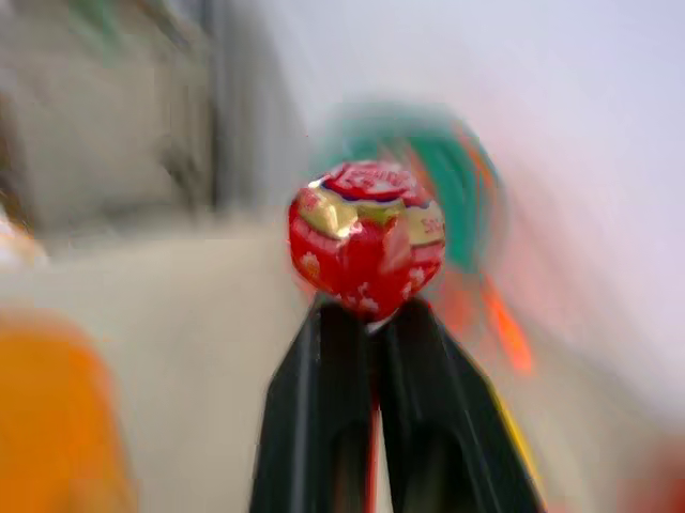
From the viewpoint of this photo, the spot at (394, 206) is 75 millimeters away.
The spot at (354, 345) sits 65 millimeters from the camera.
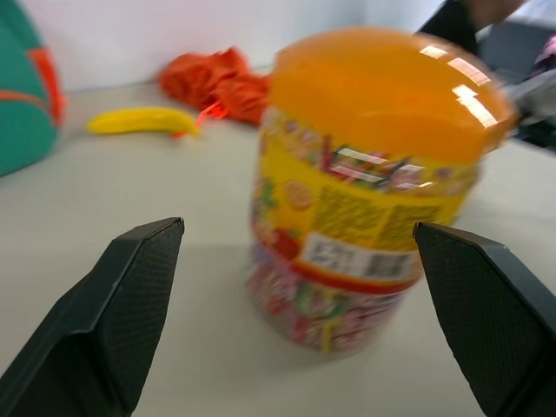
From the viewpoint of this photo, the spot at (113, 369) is 60 millimeters away.
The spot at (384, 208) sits 146 millimeters from the camera.
